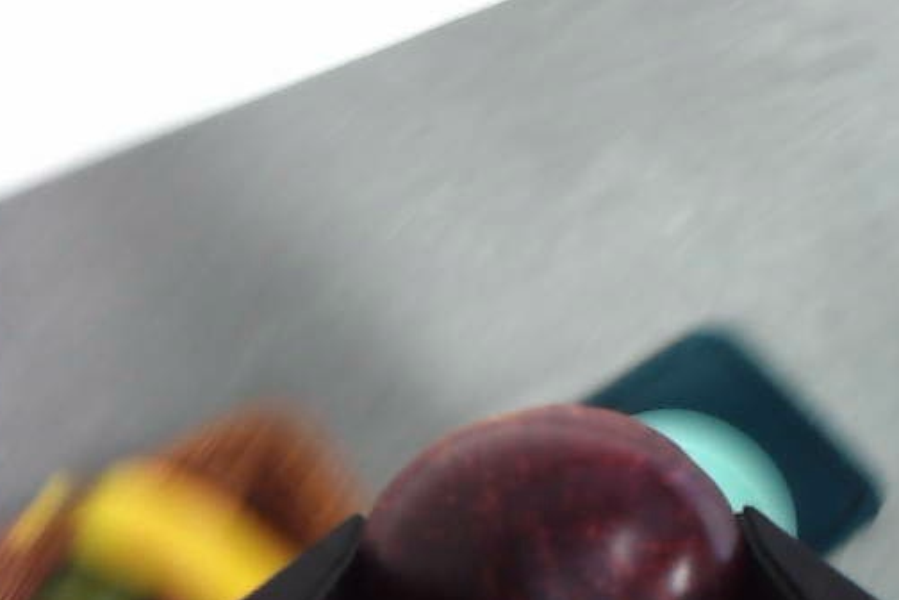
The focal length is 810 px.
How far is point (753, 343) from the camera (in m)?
0.560
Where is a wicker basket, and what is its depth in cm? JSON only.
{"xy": [268, 449], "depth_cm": 42.5}
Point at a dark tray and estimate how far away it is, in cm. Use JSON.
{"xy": [821, 466], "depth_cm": 51.3}
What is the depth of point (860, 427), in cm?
53.5
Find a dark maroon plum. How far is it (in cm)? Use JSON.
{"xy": [553, 597], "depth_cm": 9.2}
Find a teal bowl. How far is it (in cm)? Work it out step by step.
Location: (739, 456)
Edge pixels: (675, 409), (798, 528)
Apparent size = √((798 − 675)² + (528 − 409)²) = 171 px
Real size ≈ 10.3 cm
Distance from the camera = focal length × real size ÷ apparent size = 810 × 10.3 ÷ 171 = 48.8 cm
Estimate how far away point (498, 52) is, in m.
0.687
